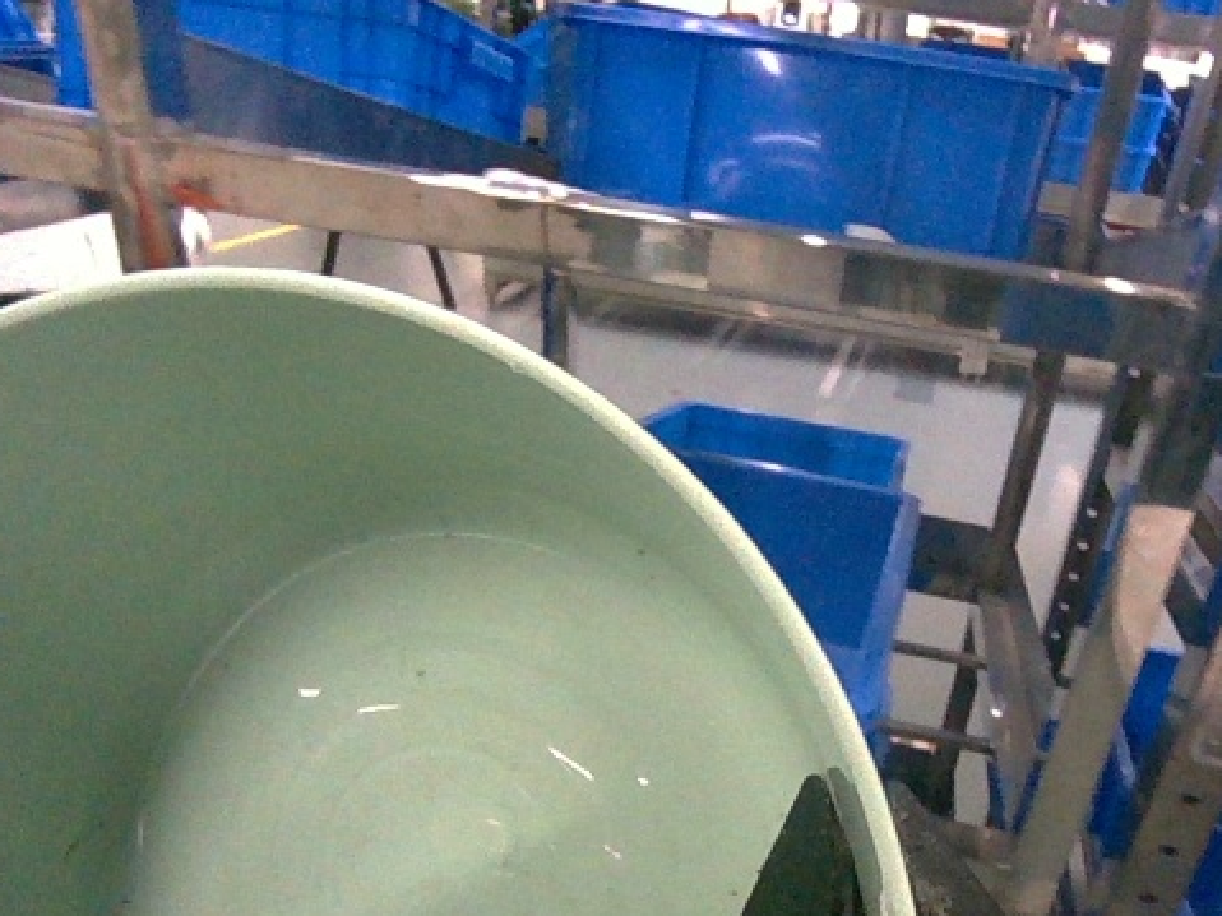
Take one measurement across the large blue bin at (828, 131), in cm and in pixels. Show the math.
Real size: about 48.0 cm
Edges: (552, 88), (1043, 166)
Size in the image = sqrt((1043 - 552)^2 + (166 - 88)^2) = 497 px
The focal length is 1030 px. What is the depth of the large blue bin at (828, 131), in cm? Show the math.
Distance from the camera = focal length * real size / size in the image = 1030 * 48.0 / 497 = 99.5 cm
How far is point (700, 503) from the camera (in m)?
0.08
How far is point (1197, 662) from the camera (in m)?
0.70
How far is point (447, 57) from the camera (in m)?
1.05
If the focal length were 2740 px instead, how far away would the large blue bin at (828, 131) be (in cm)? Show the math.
Distance from the camera = focal length * real size / size in the image = 2740 * 48.0 / 497 = 264.6 cm
